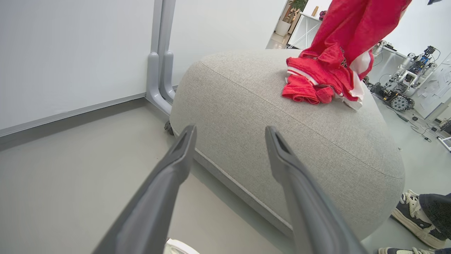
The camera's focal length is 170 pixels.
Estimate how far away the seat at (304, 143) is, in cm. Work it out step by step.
Real span ~ 50.8 cm
Opposite edges: (202, 58), (390, 214)
Span in the image = sqrt((390 - 202)**2 + (214 - 58)**2) = 244 px
Distance from the camera = focal length * real span / span in the image = 170 * 50.8 / 244 = 35.4 cm
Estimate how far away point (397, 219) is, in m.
0.661
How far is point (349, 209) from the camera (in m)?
0.303
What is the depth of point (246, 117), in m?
0.361
